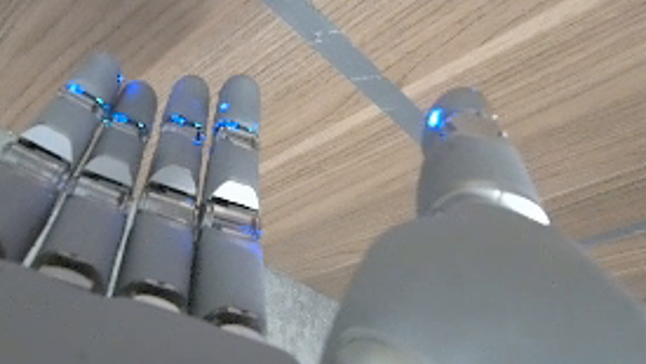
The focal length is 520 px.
less depth (the point at [313, 36] vs the point at [637, 135]) = The point at [313, 36]
less depth (the point at [633, 193] vs the point at [287, 142]) = The point at [287, 142]
less depth (the point at [99, 19] vs the point at [569, 186]) = The point at [99, 19]
the point at [283, 311] range from camera = 53.9 cm
the point at [637, 135] to the point at [99, 19] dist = 34.7 cm
